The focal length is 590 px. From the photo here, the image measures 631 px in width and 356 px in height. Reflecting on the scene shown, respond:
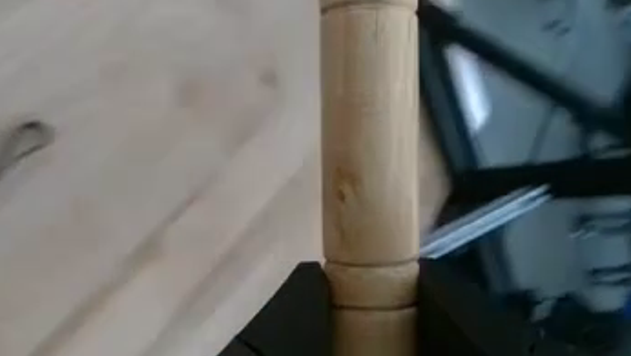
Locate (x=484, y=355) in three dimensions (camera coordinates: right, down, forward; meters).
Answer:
(0.020, 0.021, 0.069)

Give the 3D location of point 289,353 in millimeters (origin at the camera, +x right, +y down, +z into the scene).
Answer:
(-3, 21, 71)

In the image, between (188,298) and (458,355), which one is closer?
(458,355)

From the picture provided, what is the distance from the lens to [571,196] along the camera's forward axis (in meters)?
0.626

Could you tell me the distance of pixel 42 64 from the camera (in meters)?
0.293

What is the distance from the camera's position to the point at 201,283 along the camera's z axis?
372 mm

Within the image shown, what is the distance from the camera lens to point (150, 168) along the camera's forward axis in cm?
34.5

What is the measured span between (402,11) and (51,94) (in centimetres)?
24.8

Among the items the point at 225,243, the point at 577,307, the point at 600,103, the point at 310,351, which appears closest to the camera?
the point at 310,351

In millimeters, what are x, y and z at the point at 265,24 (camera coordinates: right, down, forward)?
(-37, -114, 440)

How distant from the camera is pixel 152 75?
0.349m

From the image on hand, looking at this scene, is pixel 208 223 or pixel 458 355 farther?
pixel 208 223

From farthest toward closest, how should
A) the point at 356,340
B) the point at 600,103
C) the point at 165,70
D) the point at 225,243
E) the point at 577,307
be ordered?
the point at 577,307 → the point at 600,103 → the point at 225,243 → the point at 165,70 → the point at 356,340

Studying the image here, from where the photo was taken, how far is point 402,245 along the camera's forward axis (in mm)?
98

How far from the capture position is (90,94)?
1.033ft

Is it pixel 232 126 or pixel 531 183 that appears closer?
pixel 232 126

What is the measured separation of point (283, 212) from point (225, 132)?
0.265 ft

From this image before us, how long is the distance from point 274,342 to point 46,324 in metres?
0.253

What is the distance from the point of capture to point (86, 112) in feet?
1.024

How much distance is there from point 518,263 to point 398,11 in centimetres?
78.8

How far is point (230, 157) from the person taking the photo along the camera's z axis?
1.310ft

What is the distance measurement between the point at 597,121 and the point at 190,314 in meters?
0.436

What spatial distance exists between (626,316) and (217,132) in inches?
23.24
